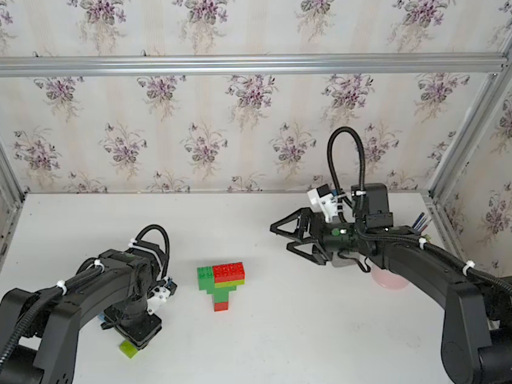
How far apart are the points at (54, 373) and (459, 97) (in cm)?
106.3
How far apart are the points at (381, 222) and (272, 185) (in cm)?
50.0
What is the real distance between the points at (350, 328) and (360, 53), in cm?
60.7
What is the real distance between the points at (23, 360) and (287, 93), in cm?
83.1
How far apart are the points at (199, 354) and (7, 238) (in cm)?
62.8
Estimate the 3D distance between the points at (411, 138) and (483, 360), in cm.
77.2
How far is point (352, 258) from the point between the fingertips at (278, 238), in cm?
16.3
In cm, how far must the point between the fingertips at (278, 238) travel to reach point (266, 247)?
18.8
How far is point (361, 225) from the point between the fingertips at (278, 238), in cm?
19.3
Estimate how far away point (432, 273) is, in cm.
60.2
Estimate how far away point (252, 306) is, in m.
0.99
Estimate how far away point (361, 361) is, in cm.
92.7
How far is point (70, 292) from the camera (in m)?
0.55
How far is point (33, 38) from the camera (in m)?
0.93
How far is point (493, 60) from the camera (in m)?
0.97
